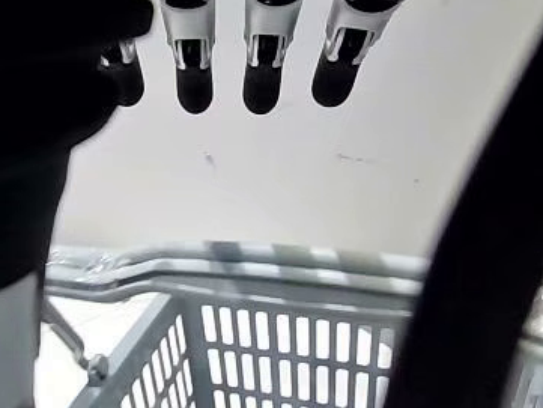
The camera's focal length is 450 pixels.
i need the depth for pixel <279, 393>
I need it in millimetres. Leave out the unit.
346
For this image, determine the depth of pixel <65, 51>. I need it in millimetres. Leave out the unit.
52
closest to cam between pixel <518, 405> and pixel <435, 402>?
pixel <435, 402>
